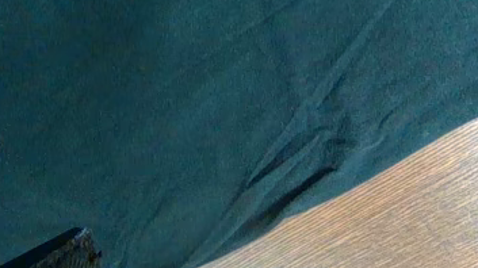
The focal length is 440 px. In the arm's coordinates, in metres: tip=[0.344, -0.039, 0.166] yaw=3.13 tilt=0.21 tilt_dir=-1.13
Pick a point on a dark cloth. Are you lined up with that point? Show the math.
Dark cloth: pixel (191, 27)
Going straight down, the gripper lands at: (332, 81)
Gap right in the image ≈ -0.085 m
Gap up in the image ≈ 0.031 m
Image right, in the arm's axes = (cos(yaw), sin(yaw)) = (cos(3.13), sin(3.13)) = (-1.000, 0.012)
Image up, in the arm's axes = (-sin(yaw), cos(yaw)) = (-0.012, -1.000)
Move = gap right × image right + gap up × image up = -0.085 × (-1.000, 0.012) + 0.031 × (-0.012, -1.000) = (0.085, -0.032) m
Target = tip + move = (0.344, -0.039) + (0.085, -0.032) = (0.429, -0.071) m
Length of the move = √(0.085² + (-0.032)²) = 0.091 m
Lined up (within 0.02 m)? 0.091 ≥ 0.02, so no
